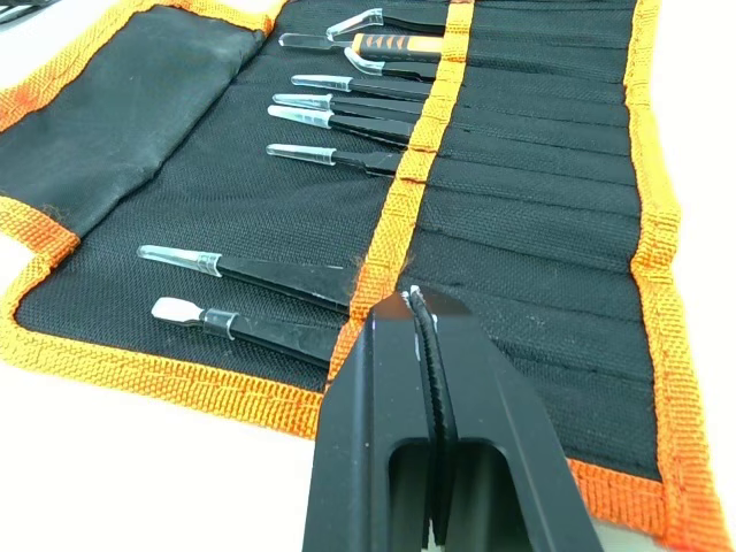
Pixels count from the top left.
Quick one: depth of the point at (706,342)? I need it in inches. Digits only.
4.0
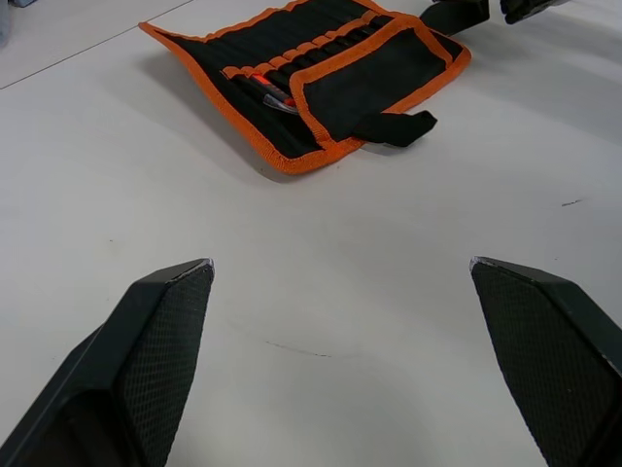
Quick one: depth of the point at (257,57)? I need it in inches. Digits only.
11.0
